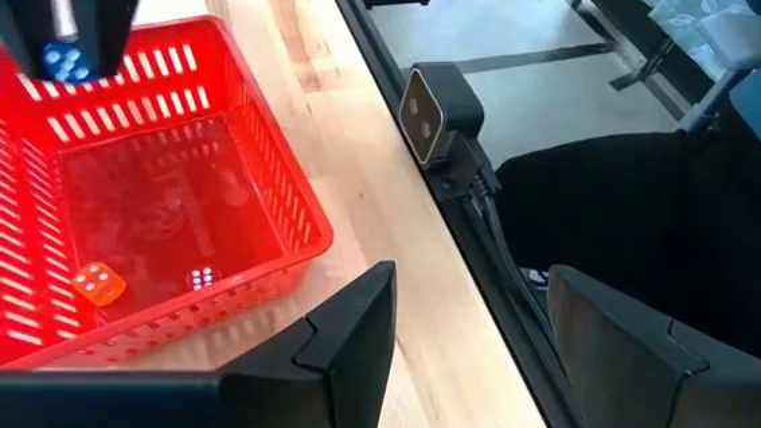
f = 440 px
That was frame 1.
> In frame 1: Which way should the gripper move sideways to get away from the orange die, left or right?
right
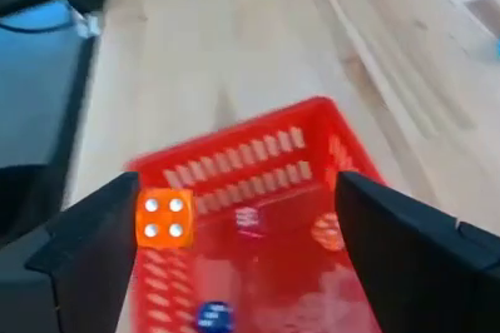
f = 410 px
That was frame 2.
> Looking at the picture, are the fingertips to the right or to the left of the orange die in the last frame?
right
